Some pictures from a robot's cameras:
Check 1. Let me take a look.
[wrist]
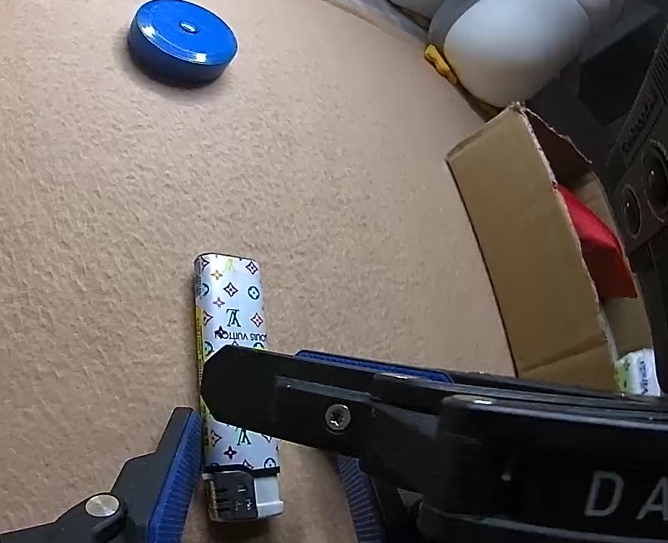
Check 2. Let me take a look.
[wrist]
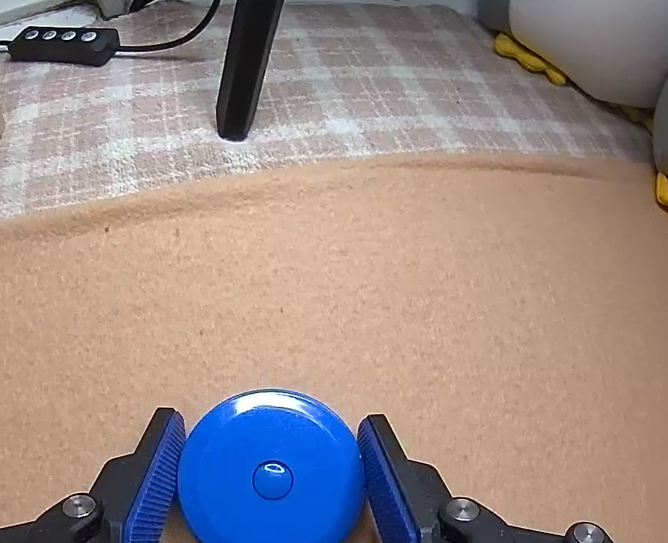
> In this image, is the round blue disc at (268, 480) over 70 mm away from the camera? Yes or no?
yes
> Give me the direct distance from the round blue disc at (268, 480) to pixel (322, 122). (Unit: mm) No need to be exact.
Just about 149 mm.
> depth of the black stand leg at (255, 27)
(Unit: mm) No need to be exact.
That's 157 mm.
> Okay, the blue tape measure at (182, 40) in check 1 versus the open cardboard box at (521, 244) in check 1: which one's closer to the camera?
The blue tape measure is the nearer one.
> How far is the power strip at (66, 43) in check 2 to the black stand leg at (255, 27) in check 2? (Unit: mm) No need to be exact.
Somewhere around 117 mm.
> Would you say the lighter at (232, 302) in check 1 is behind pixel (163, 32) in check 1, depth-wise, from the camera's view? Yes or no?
no
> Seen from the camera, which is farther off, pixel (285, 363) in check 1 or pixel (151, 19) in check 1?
Pixel (151, 19) in check 1 is deeper.
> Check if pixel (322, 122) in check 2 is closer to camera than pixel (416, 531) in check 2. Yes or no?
no
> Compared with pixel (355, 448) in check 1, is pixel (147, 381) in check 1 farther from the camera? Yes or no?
yes
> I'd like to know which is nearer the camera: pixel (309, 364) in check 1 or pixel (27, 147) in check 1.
pixel (309, 364) in check 1
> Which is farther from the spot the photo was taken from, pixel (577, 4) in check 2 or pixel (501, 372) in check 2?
Pixel (577, 4) in check 2.
